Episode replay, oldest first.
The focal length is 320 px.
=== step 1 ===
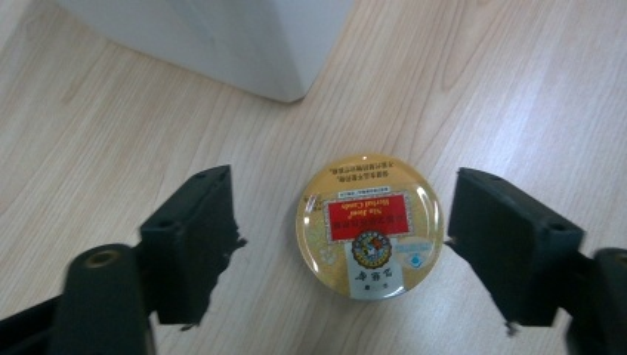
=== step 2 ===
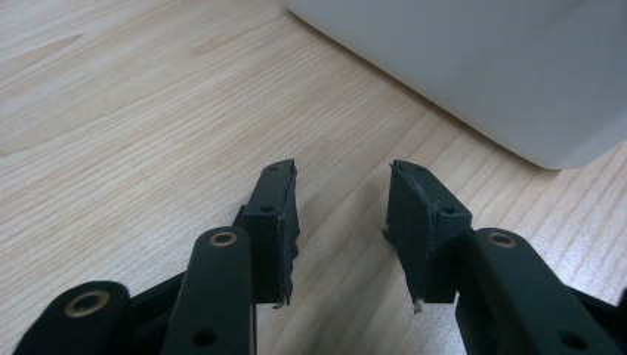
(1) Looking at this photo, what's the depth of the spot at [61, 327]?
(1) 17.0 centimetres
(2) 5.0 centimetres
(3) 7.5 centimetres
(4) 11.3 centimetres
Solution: 2
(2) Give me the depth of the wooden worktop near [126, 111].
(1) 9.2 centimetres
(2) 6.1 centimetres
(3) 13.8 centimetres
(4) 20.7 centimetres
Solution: 3
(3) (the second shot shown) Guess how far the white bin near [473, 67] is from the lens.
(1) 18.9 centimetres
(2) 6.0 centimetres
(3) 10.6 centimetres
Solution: 3
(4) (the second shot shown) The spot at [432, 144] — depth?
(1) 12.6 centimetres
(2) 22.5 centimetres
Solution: 1
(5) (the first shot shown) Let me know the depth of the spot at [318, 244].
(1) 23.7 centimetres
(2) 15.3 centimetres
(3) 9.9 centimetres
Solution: 2
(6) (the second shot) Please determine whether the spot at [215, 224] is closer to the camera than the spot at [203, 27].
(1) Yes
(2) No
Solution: 1
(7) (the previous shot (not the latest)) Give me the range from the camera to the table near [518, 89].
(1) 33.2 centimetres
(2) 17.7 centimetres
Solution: 2
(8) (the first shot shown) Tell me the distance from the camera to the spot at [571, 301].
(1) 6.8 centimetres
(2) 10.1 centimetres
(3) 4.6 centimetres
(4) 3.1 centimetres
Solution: 1
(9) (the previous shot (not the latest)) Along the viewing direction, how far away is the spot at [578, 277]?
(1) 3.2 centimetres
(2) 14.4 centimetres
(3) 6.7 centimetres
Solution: 3
